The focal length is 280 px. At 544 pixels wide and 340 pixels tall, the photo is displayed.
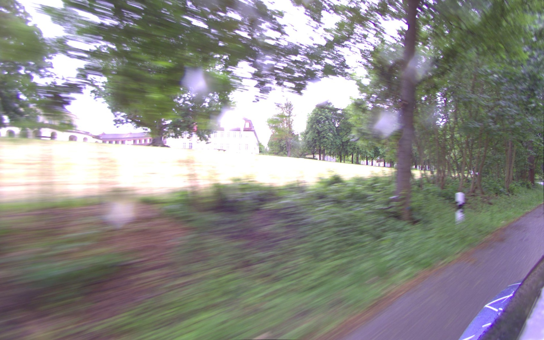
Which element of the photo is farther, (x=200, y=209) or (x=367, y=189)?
(x=367, y=189)

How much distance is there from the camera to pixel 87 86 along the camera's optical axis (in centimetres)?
656

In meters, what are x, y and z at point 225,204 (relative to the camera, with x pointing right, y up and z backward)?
(-1.01, -0.84, -6.58)

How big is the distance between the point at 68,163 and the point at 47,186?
23.9 feet

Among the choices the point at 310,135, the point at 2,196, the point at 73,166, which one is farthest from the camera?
the point at 310,135

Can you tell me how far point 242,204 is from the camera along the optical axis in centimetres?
632

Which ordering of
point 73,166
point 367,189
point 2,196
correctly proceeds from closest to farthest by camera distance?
point 2,196
point 367,189
point 73,166

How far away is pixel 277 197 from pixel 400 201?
3.46 meters

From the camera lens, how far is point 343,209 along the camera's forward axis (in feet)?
22.4

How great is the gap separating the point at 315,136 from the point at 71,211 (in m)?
70.4

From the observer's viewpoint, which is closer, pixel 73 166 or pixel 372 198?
pixel 372 198

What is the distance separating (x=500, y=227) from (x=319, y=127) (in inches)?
2578

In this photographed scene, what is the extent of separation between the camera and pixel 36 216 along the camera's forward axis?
173 inches

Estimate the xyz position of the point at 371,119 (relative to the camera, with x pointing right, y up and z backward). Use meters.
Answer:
(3.93, 1.72, -10.72)

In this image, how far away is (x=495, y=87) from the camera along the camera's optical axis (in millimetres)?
12670

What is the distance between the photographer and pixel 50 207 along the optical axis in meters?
5.13

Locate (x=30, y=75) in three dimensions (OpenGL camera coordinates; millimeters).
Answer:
(-4846, 1789, -5736)

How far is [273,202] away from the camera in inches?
280

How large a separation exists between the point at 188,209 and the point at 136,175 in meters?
8.45

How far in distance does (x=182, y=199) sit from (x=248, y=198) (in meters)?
1.62

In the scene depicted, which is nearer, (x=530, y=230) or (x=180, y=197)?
(x=180, y=197)

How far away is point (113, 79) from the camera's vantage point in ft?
12.1

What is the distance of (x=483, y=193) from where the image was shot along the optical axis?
15.3 m
